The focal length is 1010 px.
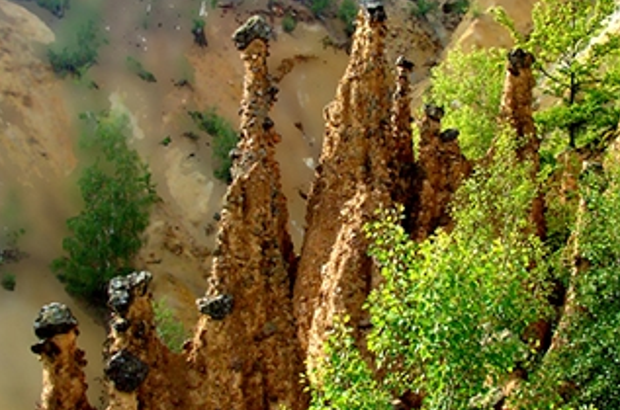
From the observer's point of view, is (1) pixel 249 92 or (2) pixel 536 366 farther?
(1) pixel 249 92

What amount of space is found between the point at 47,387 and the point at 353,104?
8.24 meters

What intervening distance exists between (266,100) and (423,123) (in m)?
3.15

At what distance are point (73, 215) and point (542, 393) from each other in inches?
1456

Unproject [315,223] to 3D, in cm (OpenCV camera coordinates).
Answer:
(12, 36, 1940)

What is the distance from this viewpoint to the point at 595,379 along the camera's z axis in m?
13.5

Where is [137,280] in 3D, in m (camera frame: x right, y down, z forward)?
(-2.77, 1.22, 16.47)

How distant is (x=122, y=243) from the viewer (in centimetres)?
4176

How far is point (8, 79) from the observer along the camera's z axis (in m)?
52.2

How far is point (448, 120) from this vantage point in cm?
2842

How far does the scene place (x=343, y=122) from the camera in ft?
66.4

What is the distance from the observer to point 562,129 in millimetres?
26573

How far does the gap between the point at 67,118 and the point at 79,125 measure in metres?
1.04

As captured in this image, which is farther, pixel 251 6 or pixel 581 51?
pixel 251 6

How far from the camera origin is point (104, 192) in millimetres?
42187

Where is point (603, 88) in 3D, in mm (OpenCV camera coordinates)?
(8004, -3169, 27405)

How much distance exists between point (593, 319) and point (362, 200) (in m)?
4.76

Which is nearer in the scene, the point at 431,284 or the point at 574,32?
the point at 431,284

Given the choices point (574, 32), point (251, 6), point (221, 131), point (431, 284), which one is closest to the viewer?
point (431, 284)

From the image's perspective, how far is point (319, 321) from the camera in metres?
16.9

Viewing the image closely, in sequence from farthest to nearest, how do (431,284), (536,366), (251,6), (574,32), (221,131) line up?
(251,6) → (221,131) → (574,32) → (536,366) → (431,284)

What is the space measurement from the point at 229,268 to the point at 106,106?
37653 millimetres

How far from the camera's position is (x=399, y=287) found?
12.5 m
